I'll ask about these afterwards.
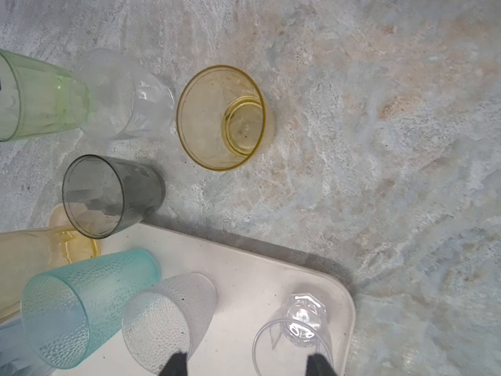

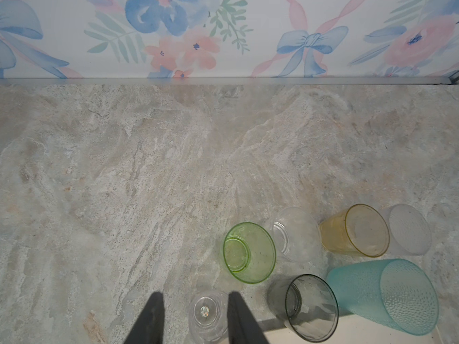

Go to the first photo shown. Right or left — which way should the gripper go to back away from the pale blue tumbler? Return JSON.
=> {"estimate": "right"}
